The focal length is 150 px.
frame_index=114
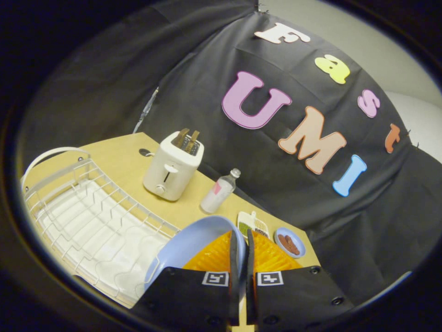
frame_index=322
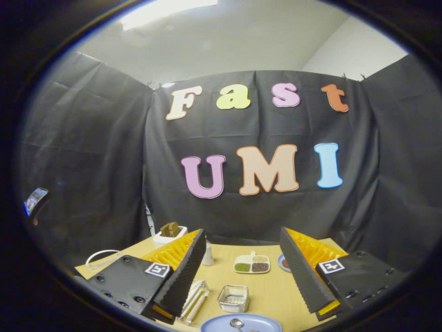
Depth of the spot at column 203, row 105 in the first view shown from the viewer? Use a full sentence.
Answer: The estimated depth of the spot at column 203, row 105 in the first view shown from the camera is 71.9 cm.
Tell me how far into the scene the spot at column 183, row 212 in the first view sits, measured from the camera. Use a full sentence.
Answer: From the look of it, the spot at column 183, row 212 in the first view is 44.7 cm from the camera.
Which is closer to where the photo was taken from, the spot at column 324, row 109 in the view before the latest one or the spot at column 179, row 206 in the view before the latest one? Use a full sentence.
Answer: Of the spot at column 179, row 206 in the view before the latest one and the spot at column 324, row 109 in the view before the latest one, the one nearer the lens is the spot at column 179, row 206 in the view before the latest one.
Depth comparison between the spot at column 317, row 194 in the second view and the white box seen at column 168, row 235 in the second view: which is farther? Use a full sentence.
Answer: Of the spot at column 317, row 194 in the second view and the white box seen at column 168, row 235 in the second view, the camera is farther from the spot at column 317, row 194 in the second view.
